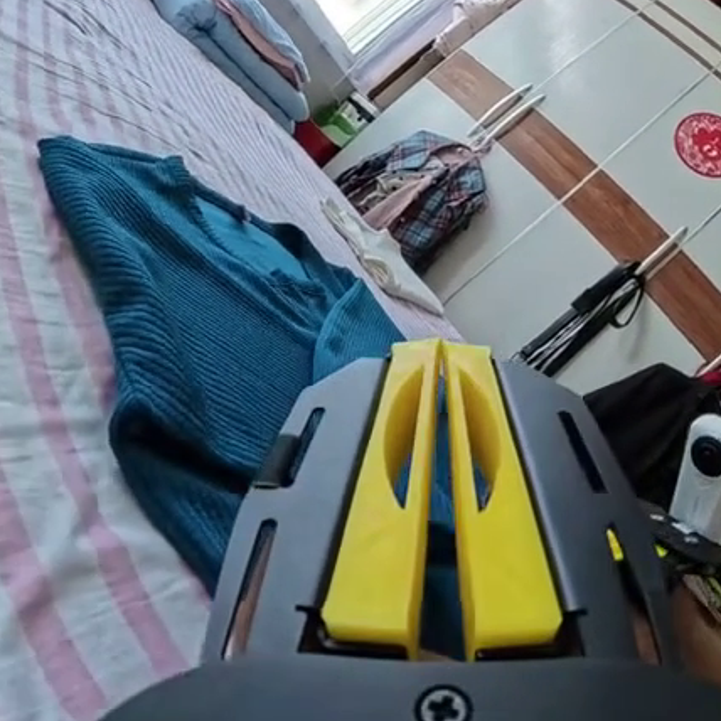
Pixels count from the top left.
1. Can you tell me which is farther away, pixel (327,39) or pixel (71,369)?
pixel (327,39)
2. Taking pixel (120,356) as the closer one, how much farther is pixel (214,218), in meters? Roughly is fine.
around 0.3 m
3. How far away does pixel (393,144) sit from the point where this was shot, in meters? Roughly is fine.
around 2.7 m
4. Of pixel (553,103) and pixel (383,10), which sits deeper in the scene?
pixel (383,10)
